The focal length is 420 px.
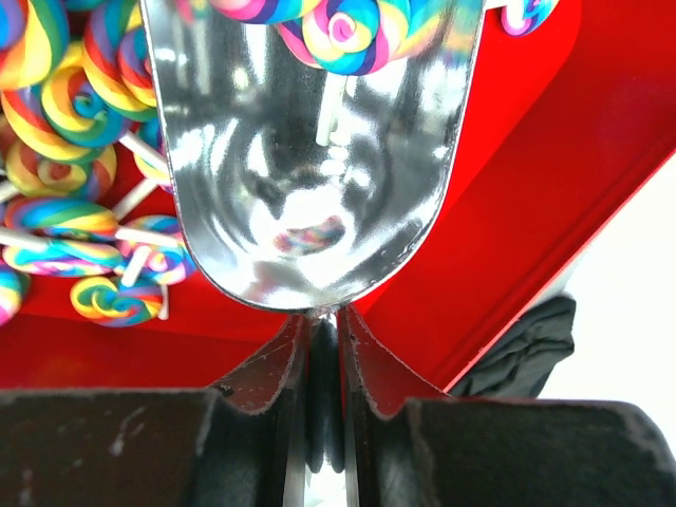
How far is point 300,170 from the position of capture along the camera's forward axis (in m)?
0.103

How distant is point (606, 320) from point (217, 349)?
43.5 centimetres

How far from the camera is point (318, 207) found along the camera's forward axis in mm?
105

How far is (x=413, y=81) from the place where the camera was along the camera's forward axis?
3.76 inches

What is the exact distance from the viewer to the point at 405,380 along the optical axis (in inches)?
3.17

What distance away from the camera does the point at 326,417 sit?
9.9cm

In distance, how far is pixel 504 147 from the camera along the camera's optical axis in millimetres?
186

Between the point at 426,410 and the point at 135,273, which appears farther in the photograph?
the point at 135,273

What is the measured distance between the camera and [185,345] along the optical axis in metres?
0.176

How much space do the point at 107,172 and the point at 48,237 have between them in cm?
2.5

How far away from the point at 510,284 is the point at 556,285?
340 millimetres

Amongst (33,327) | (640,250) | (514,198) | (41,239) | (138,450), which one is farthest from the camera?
(640,250)

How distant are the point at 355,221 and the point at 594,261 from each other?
1.396ft

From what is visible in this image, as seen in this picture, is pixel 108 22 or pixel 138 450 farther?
pixel 108 22

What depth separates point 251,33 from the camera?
87 mm

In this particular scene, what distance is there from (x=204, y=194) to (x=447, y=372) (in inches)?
4.97

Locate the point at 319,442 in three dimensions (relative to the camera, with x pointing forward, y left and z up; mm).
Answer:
(99, 4, -44)

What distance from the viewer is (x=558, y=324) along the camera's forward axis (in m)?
0.459

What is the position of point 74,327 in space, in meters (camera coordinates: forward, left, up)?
(0.157, 0.101, -0.027)

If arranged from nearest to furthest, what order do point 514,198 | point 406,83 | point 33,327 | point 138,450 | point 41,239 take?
point 138,450 → point 406,83 → point 41,239 → point 33,327 → point 514,198

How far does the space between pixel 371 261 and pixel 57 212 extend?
90 mm

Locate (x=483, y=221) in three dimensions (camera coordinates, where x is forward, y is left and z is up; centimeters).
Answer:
(18.3, -6.4, 1.6)

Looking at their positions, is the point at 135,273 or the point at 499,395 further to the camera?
the point at 499,395
